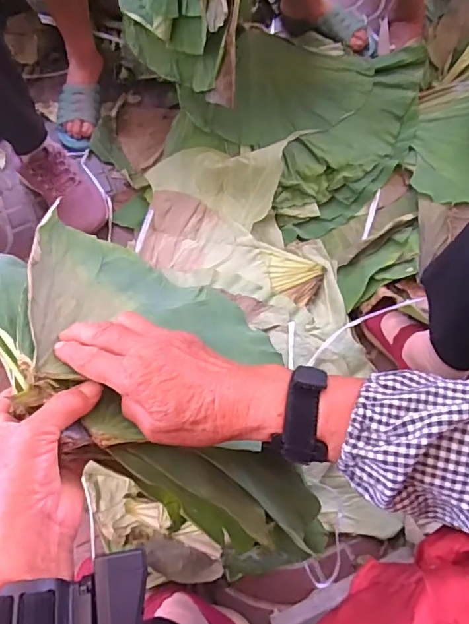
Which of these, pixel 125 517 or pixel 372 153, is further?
pixel 372 153

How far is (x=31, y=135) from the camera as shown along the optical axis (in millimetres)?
757

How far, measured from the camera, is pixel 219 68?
0.612 meters

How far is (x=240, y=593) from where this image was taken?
666 mm

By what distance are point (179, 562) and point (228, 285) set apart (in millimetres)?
401

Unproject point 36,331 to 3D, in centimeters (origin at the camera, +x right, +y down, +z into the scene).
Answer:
(-15.3, 1.5, 37.7)

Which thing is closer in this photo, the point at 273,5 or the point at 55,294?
the point at 55,294

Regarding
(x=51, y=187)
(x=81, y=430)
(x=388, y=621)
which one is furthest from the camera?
(x=51, y=187)

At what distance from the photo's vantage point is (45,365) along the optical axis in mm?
353

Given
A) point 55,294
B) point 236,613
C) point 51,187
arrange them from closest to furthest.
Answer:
1. point 55,294
2. point 236,613
3. point 51,187

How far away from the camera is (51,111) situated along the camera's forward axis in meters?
0.998

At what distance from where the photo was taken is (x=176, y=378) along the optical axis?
32.3 cm

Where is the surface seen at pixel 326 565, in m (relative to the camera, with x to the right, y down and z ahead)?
(0.125, 0.344, 0.660)

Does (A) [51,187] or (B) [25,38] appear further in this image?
(B) [25,38]

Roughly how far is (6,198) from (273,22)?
0.680m

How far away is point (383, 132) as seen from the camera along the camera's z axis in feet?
2.872

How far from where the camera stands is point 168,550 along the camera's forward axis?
60.8cm

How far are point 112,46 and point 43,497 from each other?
3.127 ft

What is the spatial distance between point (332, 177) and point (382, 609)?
68.8 cm

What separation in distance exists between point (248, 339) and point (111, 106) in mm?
670

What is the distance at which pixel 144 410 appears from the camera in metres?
0.325

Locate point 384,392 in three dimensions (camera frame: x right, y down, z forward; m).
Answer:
(0.093, 0.050, 0.304)

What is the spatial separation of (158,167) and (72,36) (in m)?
0.290
